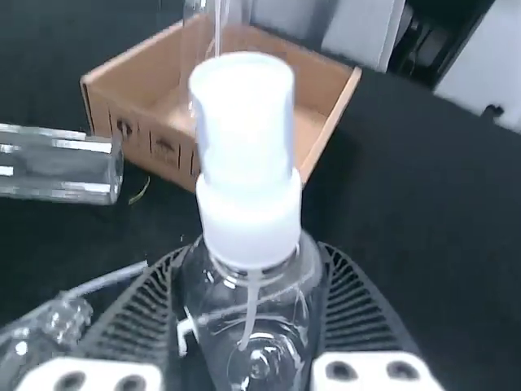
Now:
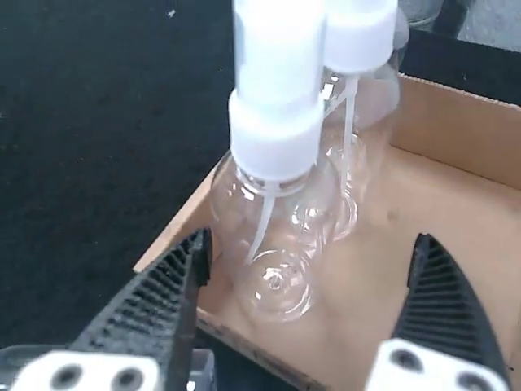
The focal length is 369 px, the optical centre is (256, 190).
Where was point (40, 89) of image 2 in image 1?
out of view
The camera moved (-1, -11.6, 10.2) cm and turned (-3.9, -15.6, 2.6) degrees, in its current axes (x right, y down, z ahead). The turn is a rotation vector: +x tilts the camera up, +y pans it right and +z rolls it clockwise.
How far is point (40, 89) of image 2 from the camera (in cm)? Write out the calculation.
Same point in image 1: out of view, so can't triangulate
Estimated depth ≈ 28.9 cm
